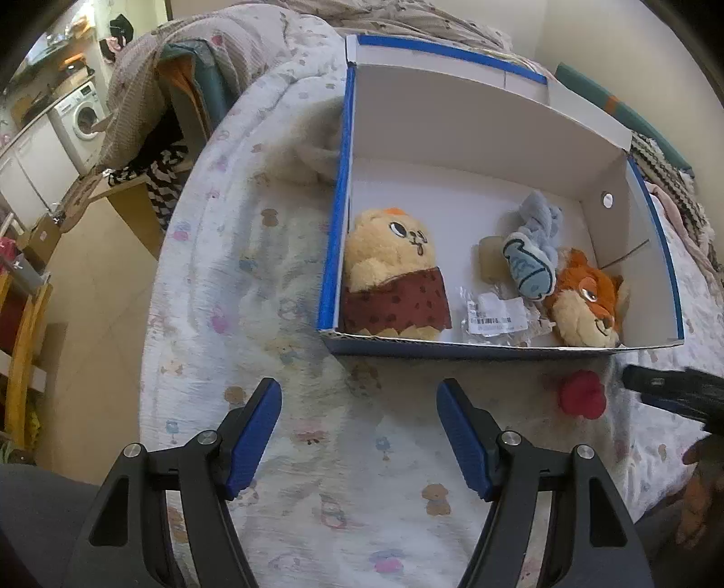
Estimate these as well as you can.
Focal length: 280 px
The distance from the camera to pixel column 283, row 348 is 0.22 metres.
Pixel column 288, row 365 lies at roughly 0.21 metres from the camera.
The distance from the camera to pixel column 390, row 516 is 0.16 metres.
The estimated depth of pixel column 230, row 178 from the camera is 0.30 metres.
